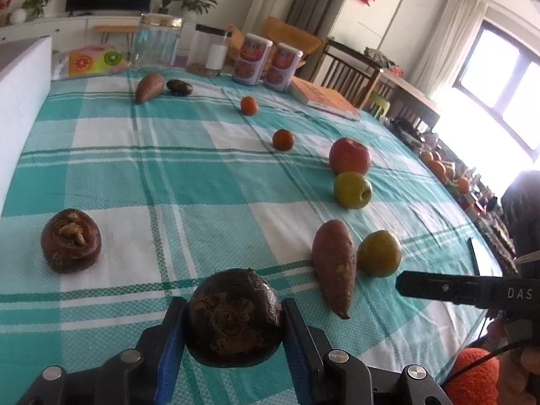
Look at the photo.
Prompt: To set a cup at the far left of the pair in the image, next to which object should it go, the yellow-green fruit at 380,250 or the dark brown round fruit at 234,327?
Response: the dark brown round fruit

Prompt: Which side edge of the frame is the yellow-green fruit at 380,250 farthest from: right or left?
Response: left

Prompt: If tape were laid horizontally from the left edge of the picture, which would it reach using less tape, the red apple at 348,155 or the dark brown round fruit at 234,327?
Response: the dark brown round fruit

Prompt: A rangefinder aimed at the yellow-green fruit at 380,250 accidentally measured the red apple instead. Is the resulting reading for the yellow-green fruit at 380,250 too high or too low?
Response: too high

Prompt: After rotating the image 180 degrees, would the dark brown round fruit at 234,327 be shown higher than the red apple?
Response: yes

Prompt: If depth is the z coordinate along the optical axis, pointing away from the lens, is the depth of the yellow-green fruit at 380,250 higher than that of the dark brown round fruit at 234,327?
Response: yes

